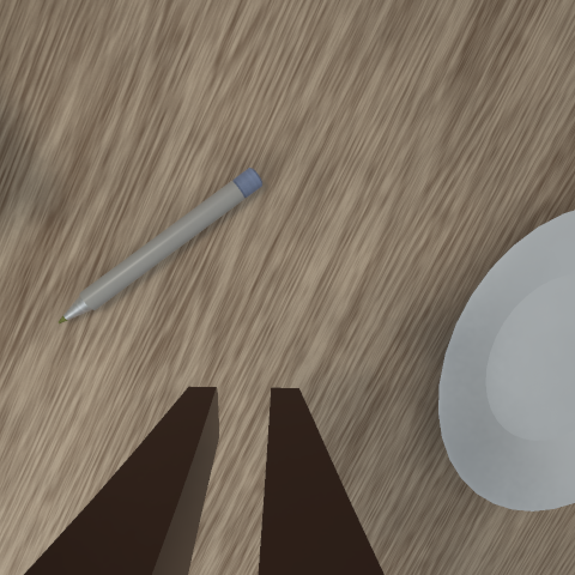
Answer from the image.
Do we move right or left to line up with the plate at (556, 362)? Right
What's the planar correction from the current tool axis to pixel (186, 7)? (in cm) 3 cm to the left; 13 cm up
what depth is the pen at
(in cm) 19 cm
